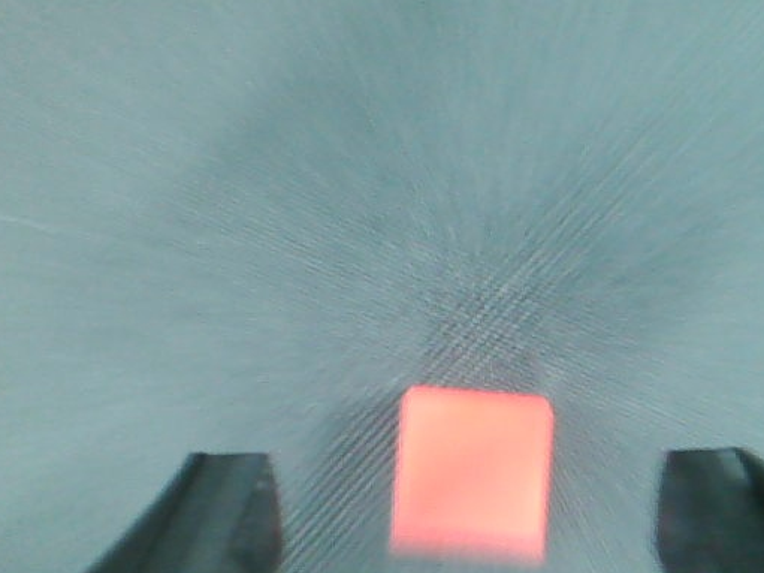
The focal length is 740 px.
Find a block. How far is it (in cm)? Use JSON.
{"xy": [474, 475], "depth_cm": 18.6}
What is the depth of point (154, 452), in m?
0.215
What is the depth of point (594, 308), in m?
0.219
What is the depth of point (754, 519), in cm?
9.1
